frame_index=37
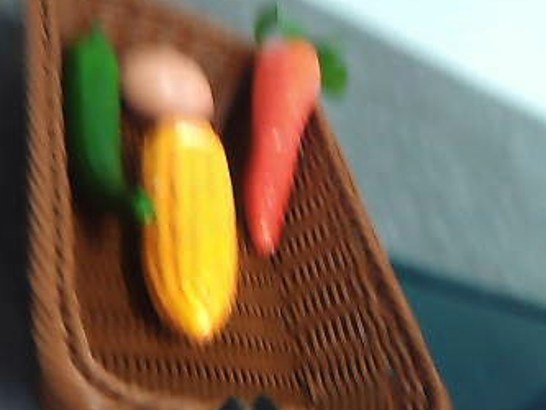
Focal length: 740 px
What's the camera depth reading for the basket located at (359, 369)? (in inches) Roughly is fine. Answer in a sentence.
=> The camera sees the basket located at (359, 369) at a depth of 14 inches.
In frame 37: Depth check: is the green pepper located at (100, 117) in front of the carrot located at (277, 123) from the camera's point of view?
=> yes
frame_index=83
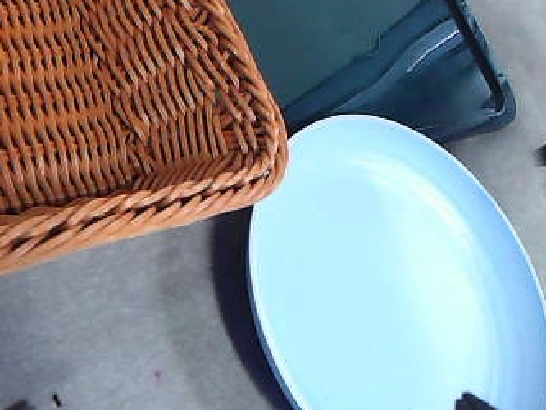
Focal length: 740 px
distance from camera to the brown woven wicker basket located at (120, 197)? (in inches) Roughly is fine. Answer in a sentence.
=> The z-distance from the camera to the brown woven wicker basket located at (120, 197) is 10 inches.
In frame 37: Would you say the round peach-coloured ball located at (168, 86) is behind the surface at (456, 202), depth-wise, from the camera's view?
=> no
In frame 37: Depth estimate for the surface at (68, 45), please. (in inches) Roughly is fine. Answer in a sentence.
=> The depth of the surface at (68, 45) is 16 inches.
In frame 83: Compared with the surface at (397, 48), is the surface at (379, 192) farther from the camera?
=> no
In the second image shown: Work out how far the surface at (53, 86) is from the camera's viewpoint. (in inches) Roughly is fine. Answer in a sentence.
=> The surface at (53, 86) appears at a camera distance of 13 inches.
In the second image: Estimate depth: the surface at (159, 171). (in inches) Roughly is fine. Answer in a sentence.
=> Along the camera's viewing axis, the surface at (159, 171) is 13 inches out.
